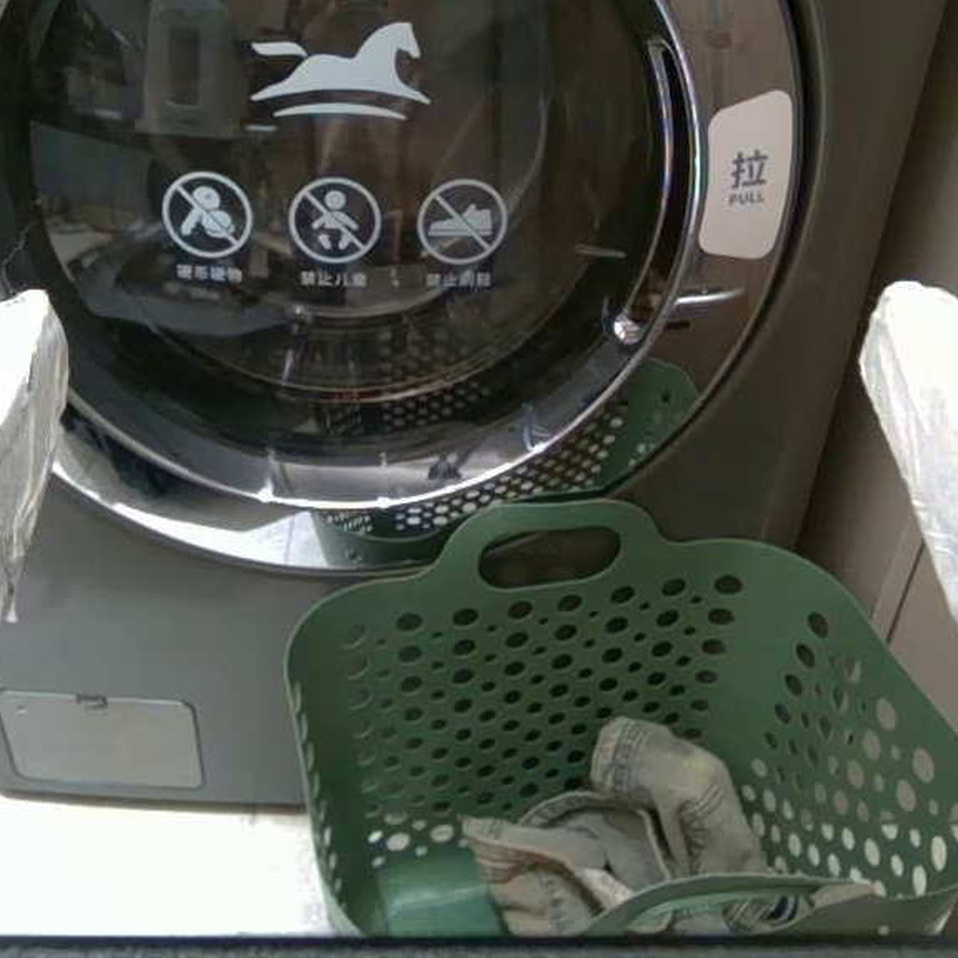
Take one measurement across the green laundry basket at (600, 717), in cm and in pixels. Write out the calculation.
Physical size ~ 40.9 cm
Endpoints: (296, 720), (940, 714)
Apparent size = sqrt((940 - 296)**2 + (720 - 714)**2) = 644 px
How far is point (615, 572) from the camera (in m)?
0.77
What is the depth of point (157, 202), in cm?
63.6
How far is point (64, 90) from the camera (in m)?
0.60
